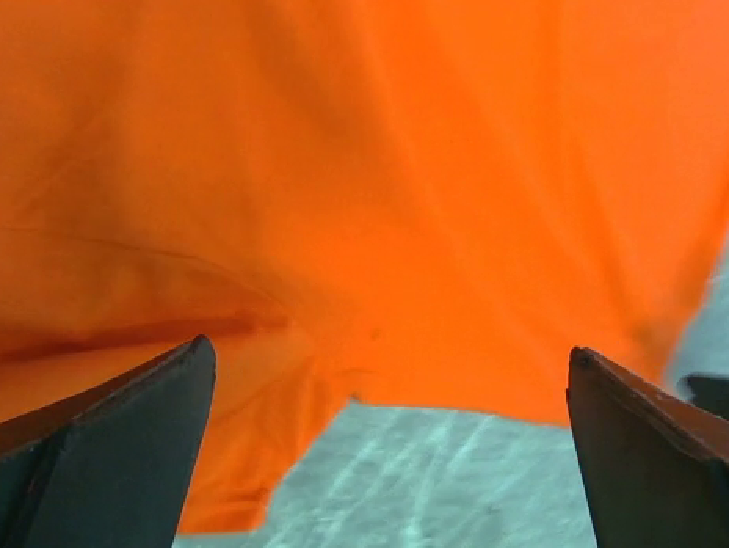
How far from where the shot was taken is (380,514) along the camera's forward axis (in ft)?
1.230

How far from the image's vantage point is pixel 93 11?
206 millimetres

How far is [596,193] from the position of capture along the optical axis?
40.6cm

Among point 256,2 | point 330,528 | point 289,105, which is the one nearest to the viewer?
point 256,2

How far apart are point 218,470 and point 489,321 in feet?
0.598

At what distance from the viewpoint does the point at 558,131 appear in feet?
1.191

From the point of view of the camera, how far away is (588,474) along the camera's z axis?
12.8 centimetres

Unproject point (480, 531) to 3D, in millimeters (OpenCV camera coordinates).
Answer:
(88, 194, 454)

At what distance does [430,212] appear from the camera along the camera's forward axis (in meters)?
0.320

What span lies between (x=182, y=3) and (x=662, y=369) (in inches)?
20.58

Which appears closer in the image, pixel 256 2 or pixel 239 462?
pixel 256 2

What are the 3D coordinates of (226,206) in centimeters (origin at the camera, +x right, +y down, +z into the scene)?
(-5.5, -2.7, 25.1)

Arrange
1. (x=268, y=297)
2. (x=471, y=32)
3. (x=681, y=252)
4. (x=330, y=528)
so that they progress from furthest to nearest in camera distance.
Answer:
(x=681, y=252) > (x=330, y=528) > (x=471, y=32) > (x=268, y=297)

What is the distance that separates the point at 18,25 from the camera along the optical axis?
7.72 inches

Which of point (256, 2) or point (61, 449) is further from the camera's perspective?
point (256, 2)

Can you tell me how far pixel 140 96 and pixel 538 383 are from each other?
12.92 inches

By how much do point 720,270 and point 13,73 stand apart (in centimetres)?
59.9

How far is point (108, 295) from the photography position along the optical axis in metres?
0.234

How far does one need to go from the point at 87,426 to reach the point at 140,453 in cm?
1.9

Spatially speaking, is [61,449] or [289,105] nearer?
[61,449]

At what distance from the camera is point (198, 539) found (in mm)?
298

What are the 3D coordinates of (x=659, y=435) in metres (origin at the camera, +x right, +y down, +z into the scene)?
(0.045, 0.025, 0.090)
